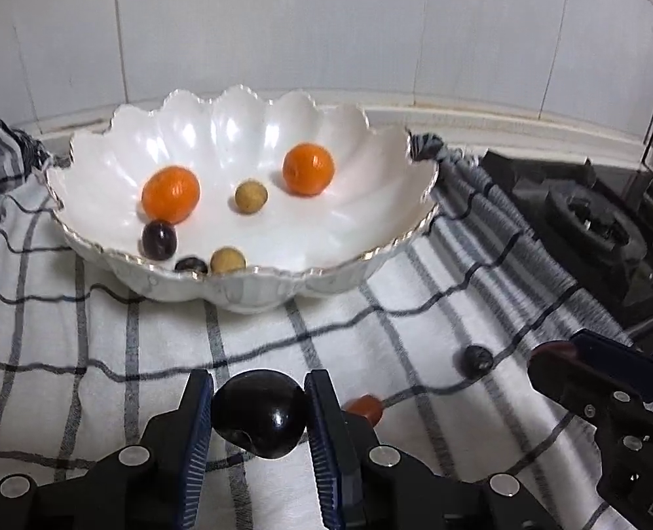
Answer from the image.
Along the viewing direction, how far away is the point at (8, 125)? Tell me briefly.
Somewhere near 316 millimeters.
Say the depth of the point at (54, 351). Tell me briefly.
I'd estimate 202 millimeters.
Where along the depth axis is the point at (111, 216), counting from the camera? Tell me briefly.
About 267 millimeters from the camera.
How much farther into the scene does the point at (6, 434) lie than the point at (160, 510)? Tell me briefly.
94 millimeters more distance.
